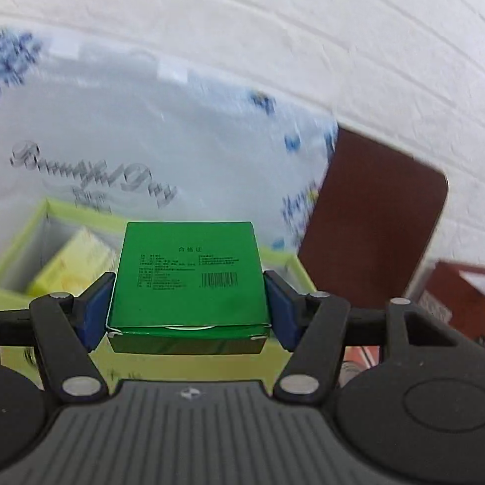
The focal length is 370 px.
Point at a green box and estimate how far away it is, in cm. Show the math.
Position in the image: (190, 292)
Endpoints: (114, 288), (264, 288)
Apparent size = 264 − 114 = 150 px
Actual size ≈ 5.6 cm
Depth = focal length × actual size ÷ apparent size = 370 × 5.6 ÷ 150 = 13.8 cm
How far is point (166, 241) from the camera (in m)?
0.154
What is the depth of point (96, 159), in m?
0.354
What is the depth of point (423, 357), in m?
0.058
